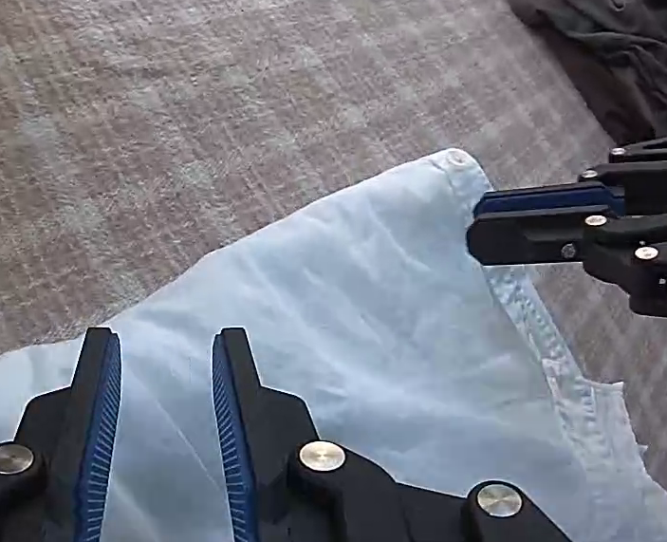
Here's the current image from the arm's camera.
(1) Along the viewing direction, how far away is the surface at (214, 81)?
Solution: Its depth is about 24.5 cm.
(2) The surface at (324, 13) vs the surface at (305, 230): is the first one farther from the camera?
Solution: yep
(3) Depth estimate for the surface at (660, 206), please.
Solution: Roughly 19.7 cm from the viewpoint.
